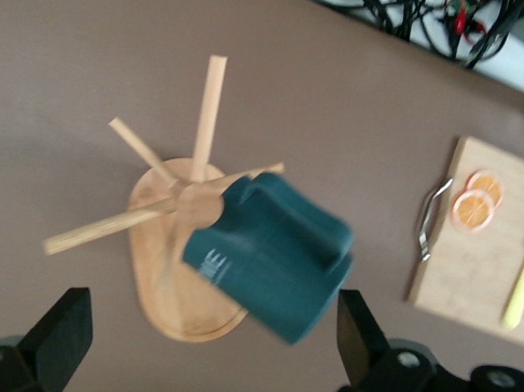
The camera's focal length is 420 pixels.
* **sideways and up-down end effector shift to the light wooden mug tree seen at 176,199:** Left: 1.2 inches, up: 1.0 inches.
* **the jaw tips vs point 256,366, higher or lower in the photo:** Higher.
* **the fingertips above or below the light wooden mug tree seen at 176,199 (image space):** Below.
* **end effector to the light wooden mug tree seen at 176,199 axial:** 4.2 inches.
